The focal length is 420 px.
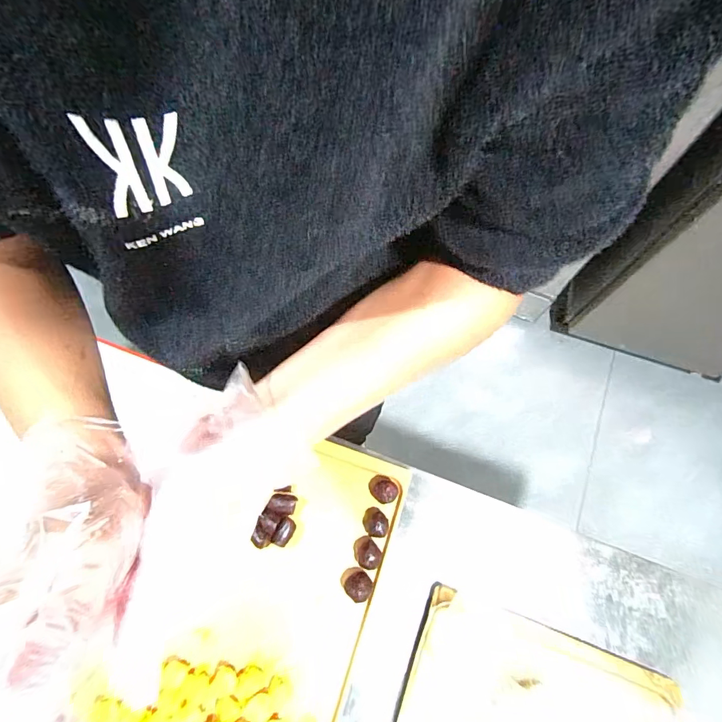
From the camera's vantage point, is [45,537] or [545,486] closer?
[45,537]

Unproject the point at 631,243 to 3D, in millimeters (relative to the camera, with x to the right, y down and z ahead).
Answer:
(637, -277, 987)

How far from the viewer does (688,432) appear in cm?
145.4

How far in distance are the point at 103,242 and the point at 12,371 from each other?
9.9cm

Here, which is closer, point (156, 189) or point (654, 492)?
point (156, 189)

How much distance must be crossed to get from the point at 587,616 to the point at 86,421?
23.79 inches

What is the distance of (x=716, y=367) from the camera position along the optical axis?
135.3 centimetres

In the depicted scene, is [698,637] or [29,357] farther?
[698,637]

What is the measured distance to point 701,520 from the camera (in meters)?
1.31

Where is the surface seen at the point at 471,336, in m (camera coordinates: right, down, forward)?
(0.080, -0.018, 0.302)

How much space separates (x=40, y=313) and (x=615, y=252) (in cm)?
113.1

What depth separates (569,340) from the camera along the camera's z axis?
5.101 ft

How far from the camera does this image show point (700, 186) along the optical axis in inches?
33.51

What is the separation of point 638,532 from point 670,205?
945 millimetres

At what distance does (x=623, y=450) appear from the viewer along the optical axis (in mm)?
1420

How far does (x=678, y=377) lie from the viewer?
58.66 inches

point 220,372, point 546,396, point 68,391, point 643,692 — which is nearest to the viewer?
point 68,391

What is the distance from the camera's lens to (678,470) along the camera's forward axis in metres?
1.41

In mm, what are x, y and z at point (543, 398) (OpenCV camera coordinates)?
(640, 132, 1472)

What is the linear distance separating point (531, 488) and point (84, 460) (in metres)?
1.32

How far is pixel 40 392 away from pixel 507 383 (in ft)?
4.66

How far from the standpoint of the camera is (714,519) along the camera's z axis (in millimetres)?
1319

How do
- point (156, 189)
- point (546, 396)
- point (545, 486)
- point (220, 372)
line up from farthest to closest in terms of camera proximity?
point (546, 396) → point (545, 486) → point (220, 372) → point (156, 189)
